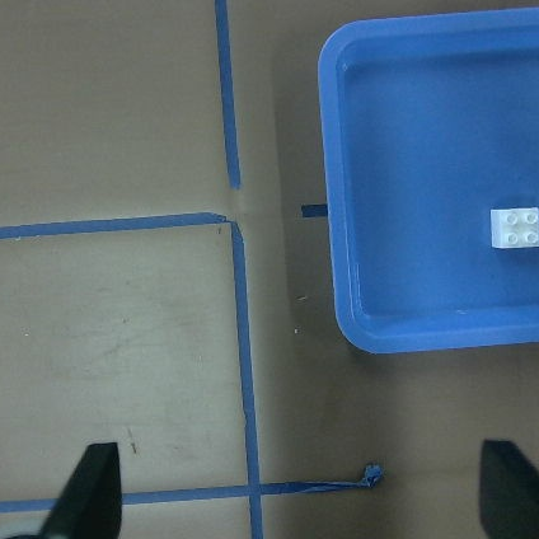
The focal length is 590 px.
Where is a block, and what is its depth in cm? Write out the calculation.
Pixel: (515, 226)
Edges: (491, 229), (538, 227)
Span in pixels = √((538 − 491)² + (229 − 227)²) = 47 px
Actual span ≈ 3.7 cm
Distance = focal length × actual span / span in pixels = 590 × 3.7 / 47 = 46.4 cm
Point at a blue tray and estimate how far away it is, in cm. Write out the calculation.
Pixel: (459, 116)
Edges: (487, 11), (511, 342)
Span in pixels = √((511 − 487)² + (342 − 11)²) = 332 px
Actual span ≈ 26.4 cm
Distance = focal length × actual span / span in pixels = 590 × 26.4 / 332 = 46.9 cm
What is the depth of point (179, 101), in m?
0.498
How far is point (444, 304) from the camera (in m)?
0.505
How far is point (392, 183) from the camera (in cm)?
49.9
